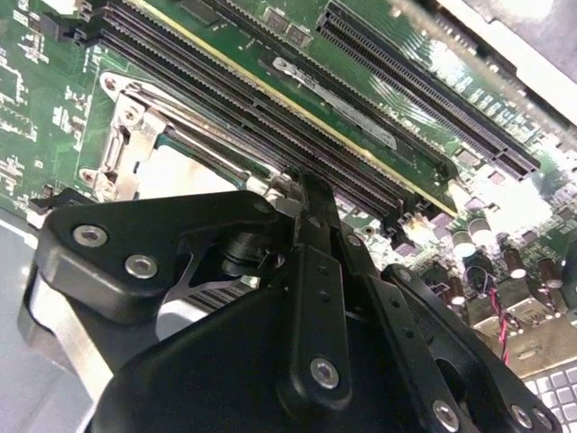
What's the range from the camera to the spot at 67,171? I need it in inches.

approx. 7.2 inches

how far away is the spot at 27,159 from the spot at 282,231
I need it in inches.

approx. 5.9 inches

What depth would a depth sensor at the camera report for the spot at 27,159? I need it in inches.

approx. 7.2 inches

Find the distance between the spot at 231,95 and the camera. I need it in inches.

approx. 5.4 inches

Depth of the spot at 95,53 from the viewer? I need it in inches.

approx. 5.5 inches

How far does the camera sit from the spot at 429,75? I need it in inches.

approx. 4.6 inches

At what distance from the camera does the spot at 282,231 appear? I need it in inches.

approx. 4.7 inches

Guess how far the spot at 329,78 is from the lens. I need it in inches.

approx. 5.0 inches

